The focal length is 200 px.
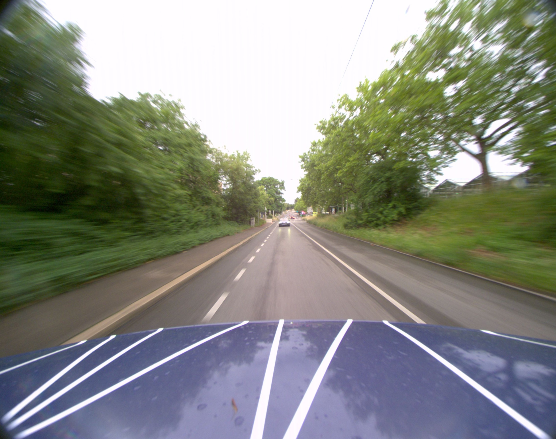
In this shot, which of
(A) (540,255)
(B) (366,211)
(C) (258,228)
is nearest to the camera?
(A) (540,255)

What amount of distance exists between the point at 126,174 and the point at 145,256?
93.0 inches

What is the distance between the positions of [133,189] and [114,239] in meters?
1.63

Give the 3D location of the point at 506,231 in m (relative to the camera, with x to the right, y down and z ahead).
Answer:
(8.08, 0.43, 6.94)

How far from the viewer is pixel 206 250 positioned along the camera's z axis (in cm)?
943

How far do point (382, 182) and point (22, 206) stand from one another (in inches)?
667

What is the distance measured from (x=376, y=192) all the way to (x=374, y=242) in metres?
3.79

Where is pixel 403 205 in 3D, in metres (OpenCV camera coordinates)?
(8.75, -0.99, 13.83)

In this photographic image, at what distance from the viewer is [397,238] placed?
1050cm

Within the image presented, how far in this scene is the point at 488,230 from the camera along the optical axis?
800cm

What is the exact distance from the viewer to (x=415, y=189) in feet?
46.1

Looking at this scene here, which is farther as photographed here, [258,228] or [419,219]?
[258,228]

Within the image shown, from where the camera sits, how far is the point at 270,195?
61867 millimetres

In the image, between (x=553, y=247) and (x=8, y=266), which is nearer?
(x=8, y=266)

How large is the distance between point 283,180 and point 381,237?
195ft

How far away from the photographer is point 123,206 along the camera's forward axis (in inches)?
289

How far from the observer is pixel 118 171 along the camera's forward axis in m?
5.61

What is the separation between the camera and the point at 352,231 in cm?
1643

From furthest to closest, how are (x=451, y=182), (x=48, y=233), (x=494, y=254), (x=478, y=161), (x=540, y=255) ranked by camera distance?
(x=451, y=182) > (x=478, y=161) > (x=494, y=254) > (x=540, y=255) > (x=48, y=233)

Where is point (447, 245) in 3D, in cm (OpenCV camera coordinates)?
(638, 98, 747)

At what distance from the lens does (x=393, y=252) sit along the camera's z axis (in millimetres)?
9519

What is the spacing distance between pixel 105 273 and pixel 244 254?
515 cm

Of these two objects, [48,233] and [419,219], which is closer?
[48,233]
